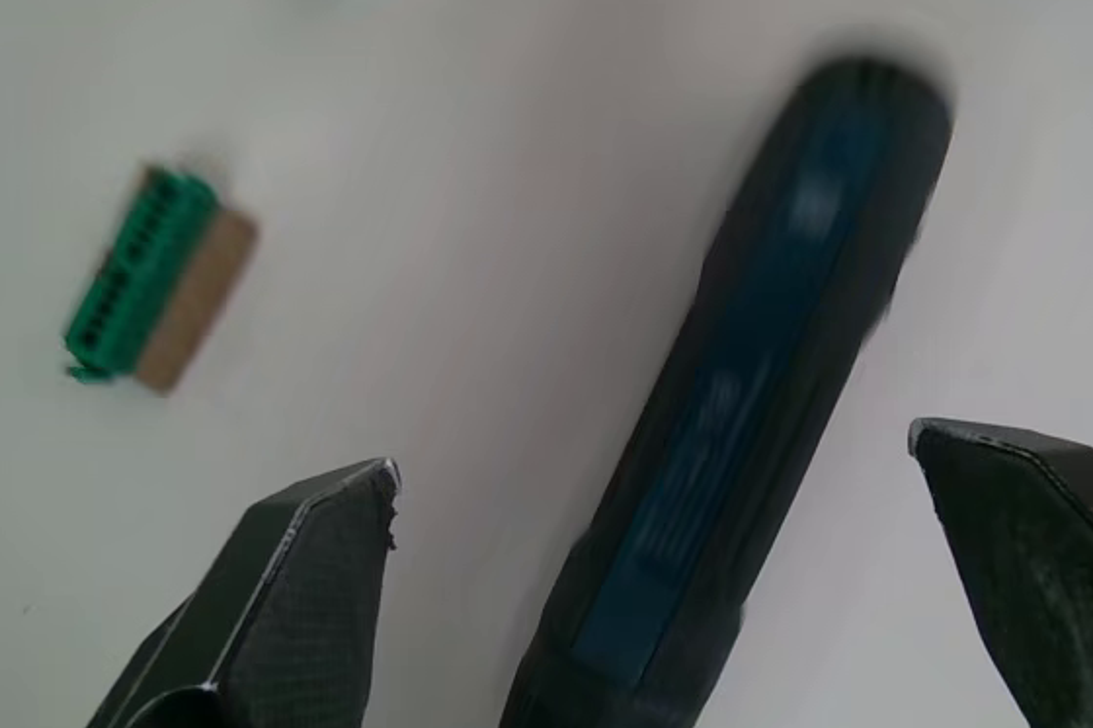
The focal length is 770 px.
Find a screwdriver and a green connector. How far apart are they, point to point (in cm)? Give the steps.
Screwdriver: pixel (637, 629), depth ≈ 14.4 cm
Green connector: pixel (174, 209), depth ≈ 15.8 cm
Offset across the image ≈ 12.7 cm
Depth offset = 15.8 − 14.4 = 1.4 cm
Distance = √(offset across the image² + depth offset²) = √(12.7² + 1.4²) = 12.8 cm
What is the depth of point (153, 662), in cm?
6.1
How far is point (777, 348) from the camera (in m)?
0.141
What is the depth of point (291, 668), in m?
0.070
